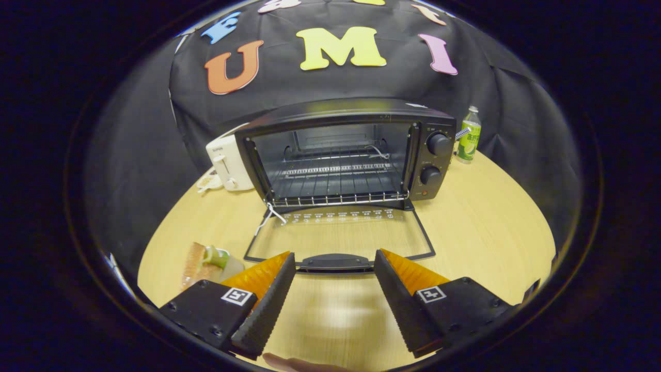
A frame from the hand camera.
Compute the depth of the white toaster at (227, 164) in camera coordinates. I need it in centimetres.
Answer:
34.1 centimetres
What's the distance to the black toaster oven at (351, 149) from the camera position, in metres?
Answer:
0.488 metres
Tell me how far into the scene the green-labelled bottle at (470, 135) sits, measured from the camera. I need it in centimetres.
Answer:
33.6 centimetres
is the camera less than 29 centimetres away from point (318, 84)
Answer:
No
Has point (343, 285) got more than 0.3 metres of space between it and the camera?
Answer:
No
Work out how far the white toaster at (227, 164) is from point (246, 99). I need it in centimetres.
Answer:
40.8 centimetres
